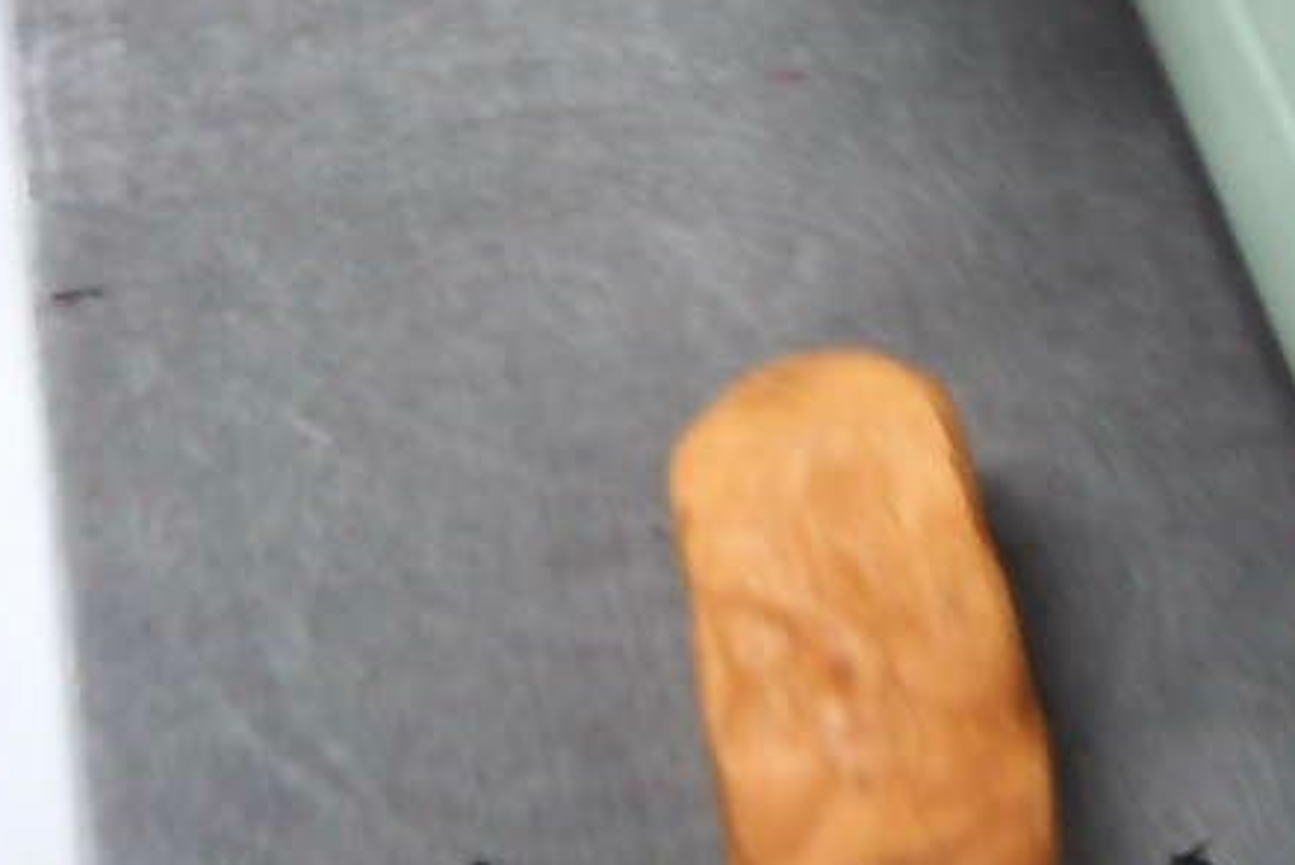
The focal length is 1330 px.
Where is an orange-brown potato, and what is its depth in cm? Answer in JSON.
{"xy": [865, 686], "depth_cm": 18.2}
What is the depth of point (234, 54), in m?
0.266
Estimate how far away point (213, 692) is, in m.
0.221
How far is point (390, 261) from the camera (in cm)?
25.2
